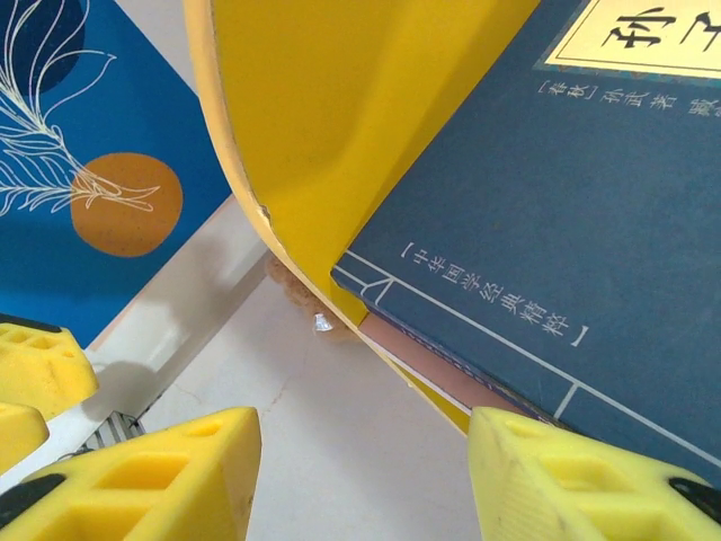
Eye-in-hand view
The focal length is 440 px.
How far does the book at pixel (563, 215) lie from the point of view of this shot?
Its depth is about 10.1 centimeters.
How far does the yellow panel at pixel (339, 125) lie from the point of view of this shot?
Its depth is about 10.8 centimeters.
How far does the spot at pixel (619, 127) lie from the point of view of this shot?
Its depth is about 10.5 centimeters.
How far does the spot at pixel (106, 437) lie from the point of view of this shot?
Its depth is about 76.0 centimeters.
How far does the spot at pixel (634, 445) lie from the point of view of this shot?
Its depth is about 7.6 centimeters.
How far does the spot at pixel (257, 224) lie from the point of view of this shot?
Its depth is about 11.4 centimeters.
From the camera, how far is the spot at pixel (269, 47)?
That's 8.9 centimeters.
